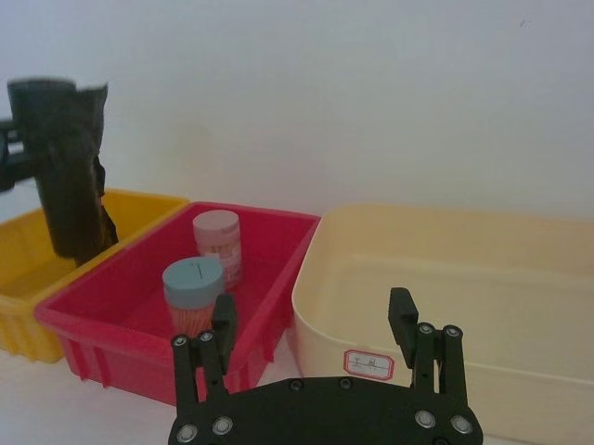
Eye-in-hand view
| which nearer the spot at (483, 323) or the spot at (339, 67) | the spot at (483, 323) |
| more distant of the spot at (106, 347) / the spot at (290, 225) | the spot at (290, 225) |
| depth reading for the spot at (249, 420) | 10.3 cm |
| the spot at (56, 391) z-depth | 29.7 cm |
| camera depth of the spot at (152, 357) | 24.4 cm |
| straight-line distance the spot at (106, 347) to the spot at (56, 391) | 9.0 cm |
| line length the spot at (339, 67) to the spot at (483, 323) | 32.7 cm |
